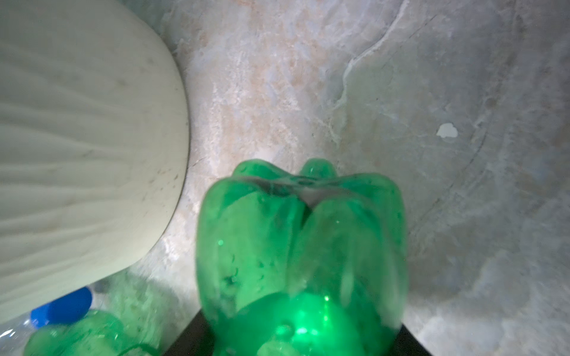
how far is it the surface at [188, 103] to the surface at [284, 72]
Answer in centimetres. No need to be exact.
8 centimetres.
Which one is closer up, the surface at [155, 20] or the surface at [489, 148]?
The surface at [489, 148].
Going by depth from the camera, is the surface at [188, 103] the nearer one relative to the surface at [460, 173]? True or false?
False.
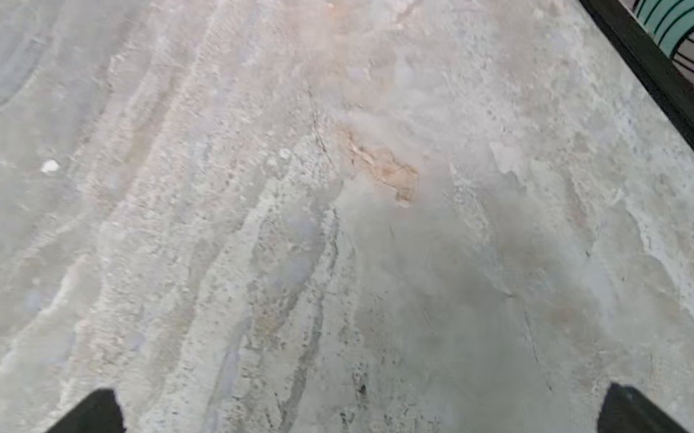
how far is it the surface at [326, 144] to the surface at [24, 423]
Answer in centimetres. No need to be exact.
16 centimetres.
Which one is closer up, the surface at [326, 144] or the surface at [475, 300]?
The surface at [475, 300].
Going by depth from the camera, is the surface at [482, 388] the nearer one relative to the surface at [79, 426]? True or false?
False.
